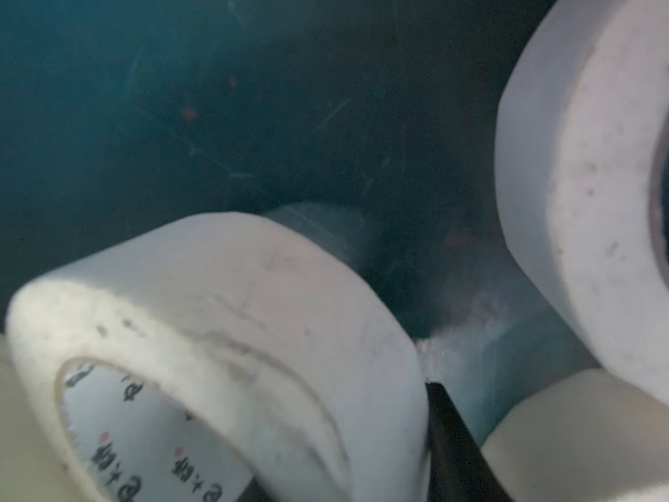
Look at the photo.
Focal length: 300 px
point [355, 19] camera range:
0.084 metres
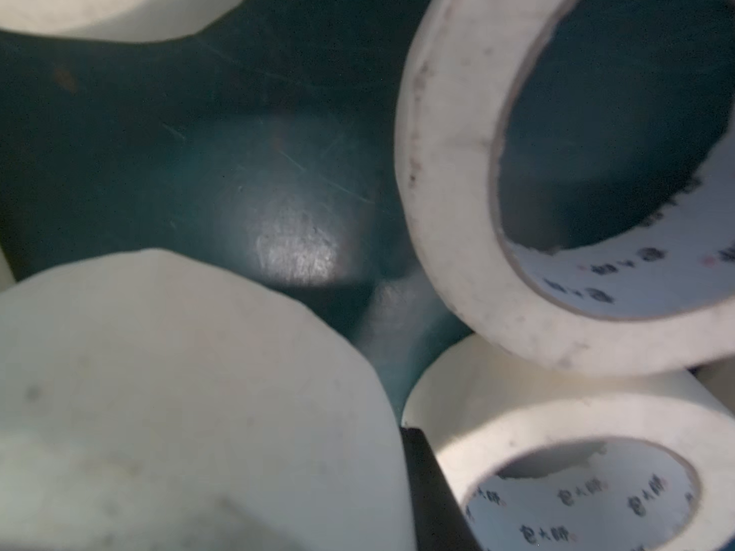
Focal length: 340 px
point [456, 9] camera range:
0.063 metres
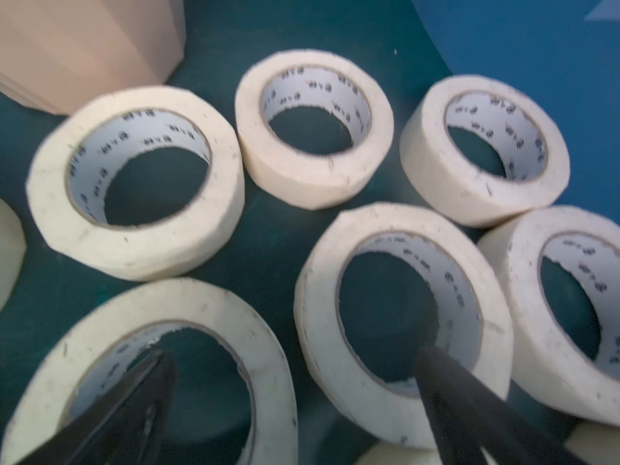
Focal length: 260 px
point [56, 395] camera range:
0.106 metres
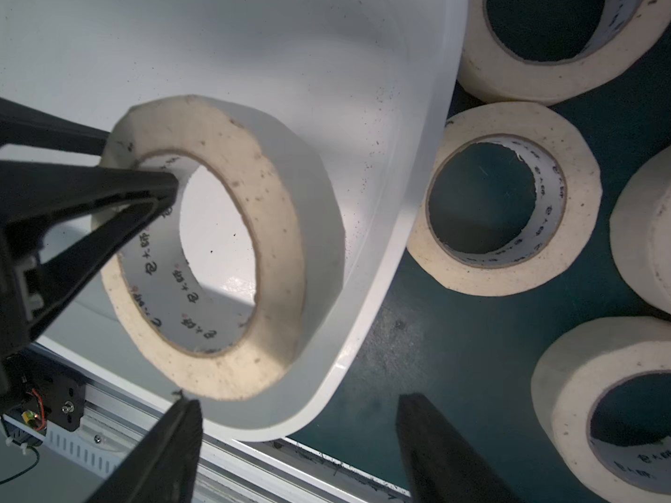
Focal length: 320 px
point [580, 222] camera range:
0.221 metres
